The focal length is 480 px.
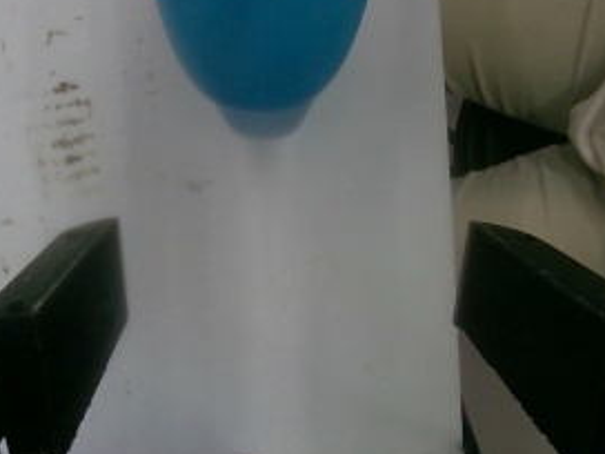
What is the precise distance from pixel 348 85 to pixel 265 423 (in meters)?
0.227

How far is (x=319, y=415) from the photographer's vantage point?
12.78 inches

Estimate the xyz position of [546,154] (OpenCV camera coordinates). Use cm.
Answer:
(23.4, -7.0, 50.0)

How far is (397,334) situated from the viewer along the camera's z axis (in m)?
0.325

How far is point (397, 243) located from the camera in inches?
12.62

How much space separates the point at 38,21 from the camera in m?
0.286

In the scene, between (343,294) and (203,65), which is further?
(343,294)

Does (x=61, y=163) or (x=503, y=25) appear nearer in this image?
(x=61, y=163)

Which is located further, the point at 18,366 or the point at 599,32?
the point at 599,32

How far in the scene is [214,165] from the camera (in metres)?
0.305

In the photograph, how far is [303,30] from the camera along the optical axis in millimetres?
101

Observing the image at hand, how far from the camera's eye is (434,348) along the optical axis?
0.329m

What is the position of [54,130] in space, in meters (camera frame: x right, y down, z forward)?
(-0.159, -0.062, 0.292)

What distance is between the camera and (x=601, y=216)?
44.9 cm

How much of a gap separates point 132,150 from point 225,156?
0.060 m

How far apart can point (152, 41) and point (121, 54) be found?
0.021 meters

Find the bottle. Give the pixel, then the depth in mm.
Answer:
[261, 34], 100 mm

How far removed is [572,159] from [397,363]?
290mm
